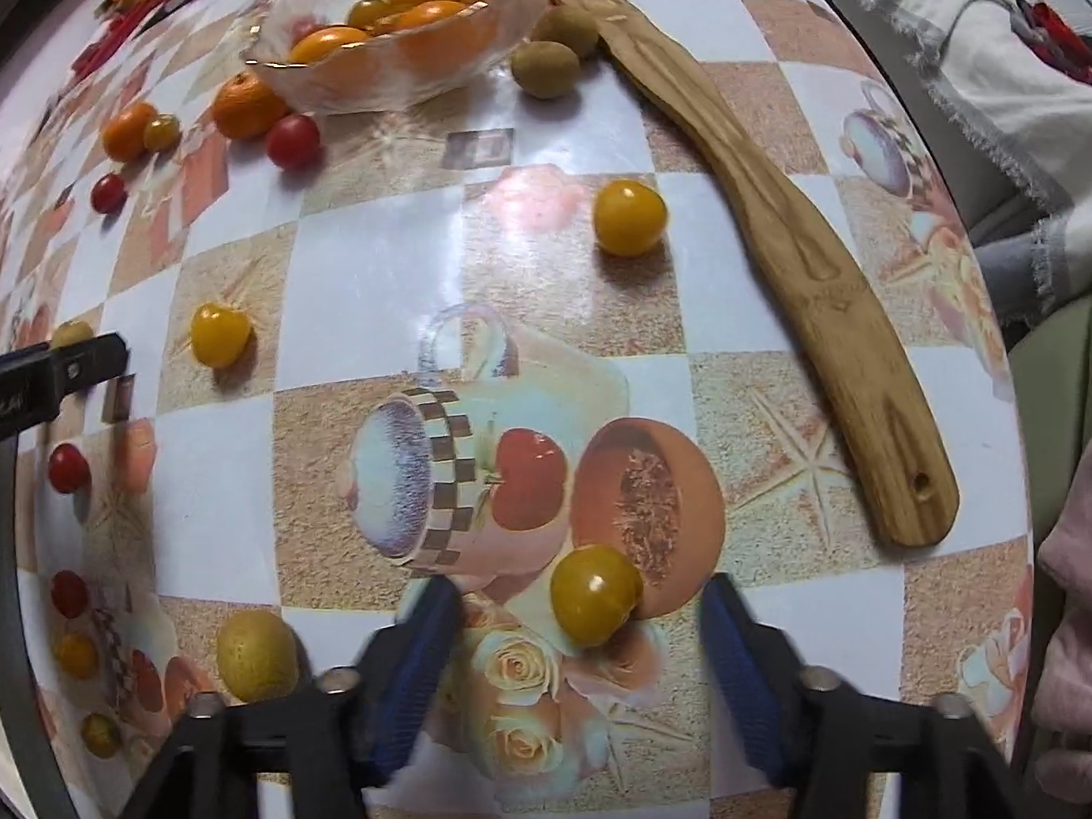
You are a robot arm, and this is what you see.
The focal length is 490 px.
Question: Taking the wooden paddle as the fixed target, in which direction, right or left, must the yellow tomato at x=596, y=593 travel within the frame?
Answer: Right

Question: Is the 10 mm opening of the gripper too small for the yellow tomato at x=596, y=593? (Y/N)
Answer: Y

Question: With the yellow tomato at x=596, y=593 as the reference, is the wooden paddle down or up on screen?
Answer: Up

